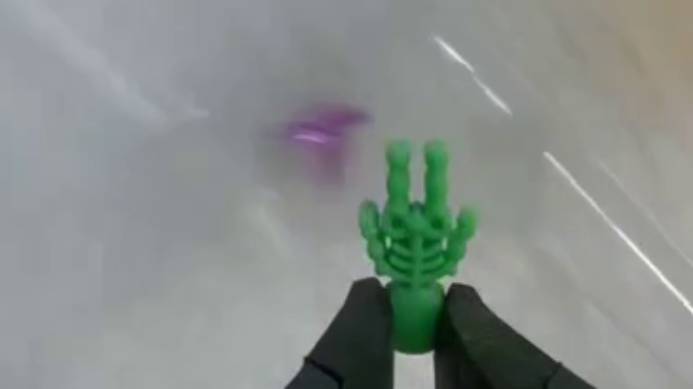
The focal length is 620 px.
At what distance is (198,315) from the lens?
0.548ft

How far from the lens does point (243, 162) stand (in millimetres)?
159

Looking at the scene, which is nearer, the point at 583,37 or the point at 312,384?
the point at 312,384

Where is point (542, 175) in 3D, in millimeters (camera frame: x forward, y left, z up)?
(161, -52, 5)

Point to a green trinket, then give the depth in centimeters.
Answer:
[414,234], 10.1 centimeters

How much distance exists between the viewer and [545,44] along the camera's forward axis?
15.5cm

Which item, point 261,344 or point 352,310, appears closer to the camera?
point 352,310

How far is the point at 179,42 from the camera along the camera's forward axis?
0.154 m

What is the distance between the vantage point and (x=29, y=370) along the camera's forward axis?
170 mm

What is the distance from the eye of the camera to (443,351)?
0.090m

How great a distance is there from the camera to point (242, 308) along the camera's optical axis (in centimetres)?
16.7

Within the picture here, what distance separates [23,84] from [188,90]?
0.040 meters

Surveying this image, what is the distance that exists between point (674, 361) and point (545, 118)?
0.267 ft

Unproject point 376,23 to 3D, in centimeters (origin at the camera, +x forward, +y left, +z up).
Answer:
(15.3, -0.8, 4.2)

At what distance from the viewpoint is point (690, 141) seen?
0.523ft

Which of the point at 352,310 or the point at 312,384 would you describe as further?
the point at 352,310

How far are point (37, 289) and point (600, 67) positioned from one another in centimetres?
15.8

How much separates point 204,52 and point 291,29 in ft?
0.073
